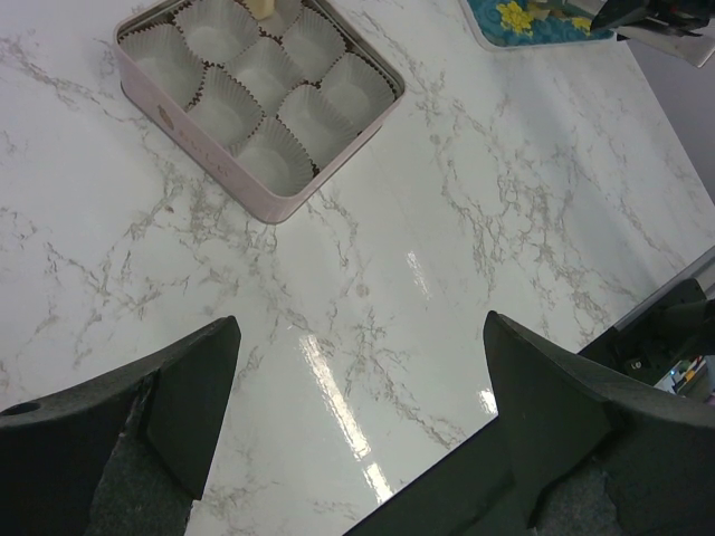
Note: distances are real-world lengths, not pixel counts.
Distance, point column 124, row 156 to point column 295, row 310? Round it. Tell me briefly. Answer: approx 19 cm
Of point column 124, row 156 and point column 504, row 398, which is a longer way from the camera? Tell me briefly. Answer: point column 124, row 156
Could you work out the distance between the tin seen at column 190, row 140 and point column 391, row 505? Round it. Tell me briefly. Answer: Straight line: 34 cm.
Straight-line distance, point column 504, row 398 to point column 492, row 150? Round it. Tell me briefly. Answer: That's roughly 43 cm.
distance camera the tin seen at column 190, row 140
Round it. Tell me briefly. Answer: That's 34 cm.
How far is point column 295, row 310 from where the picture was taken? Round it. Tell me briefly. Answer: 37 cm.
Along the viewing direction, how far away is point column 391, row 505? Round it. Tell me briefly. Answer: It's 36 cm away.
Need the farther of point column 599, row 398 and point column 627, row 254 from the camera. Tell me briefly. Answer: I think point column 627, row 254.
